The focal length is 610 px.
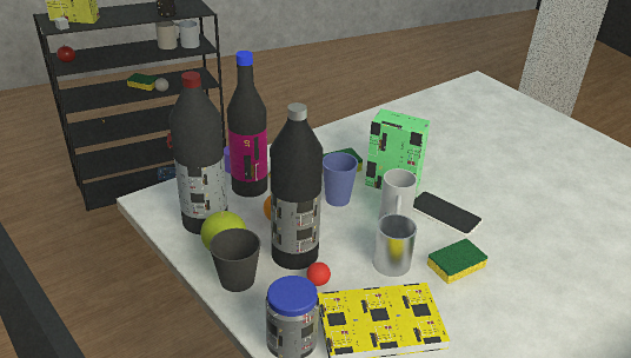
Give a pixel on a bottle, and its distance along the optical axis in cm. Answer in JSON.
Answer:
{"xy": [296, 191], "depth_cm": 101.7}

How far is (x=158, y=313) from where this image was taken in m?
2.158

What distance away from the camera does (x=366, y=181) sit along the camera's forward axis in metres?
1.337

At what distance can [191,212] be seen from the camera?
3.823 feet

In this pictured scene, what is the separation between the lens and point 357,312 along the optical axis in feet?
3.318

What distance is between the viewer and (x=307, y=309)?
89.5 centimetres

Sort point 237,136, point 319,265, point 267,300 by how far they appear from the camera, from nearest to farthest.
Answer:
point 267,300 → point 319,265 → point 237,136

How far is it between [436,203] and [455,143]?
27.4 cm

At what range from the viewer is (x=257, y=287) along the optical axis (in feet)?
3.547

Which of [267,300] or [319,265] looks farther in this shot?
[319,265]

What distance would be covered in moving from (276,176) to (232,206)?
278 mm

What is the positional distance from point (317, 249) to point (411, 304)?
0.679ft

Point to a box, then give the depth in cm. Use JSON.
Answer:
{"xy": [396, 145], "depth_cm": 125.6}

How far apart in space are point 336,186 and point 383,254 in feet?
0.684

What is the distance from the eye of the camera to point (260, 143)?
4.039 feet

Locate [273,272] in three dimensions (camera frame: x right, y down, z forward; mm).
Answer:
(-76, 170, 1113)

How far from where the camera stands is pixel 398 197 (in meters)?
1.156

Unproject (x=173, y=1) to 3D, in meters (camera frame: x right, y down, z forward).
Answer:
(-0.515, -0.645, 2.332)

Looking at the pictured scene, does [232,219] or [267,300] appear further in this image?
[232,219]

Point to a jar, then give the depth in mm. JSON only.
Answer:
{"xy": [292, 317], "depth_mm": 895}
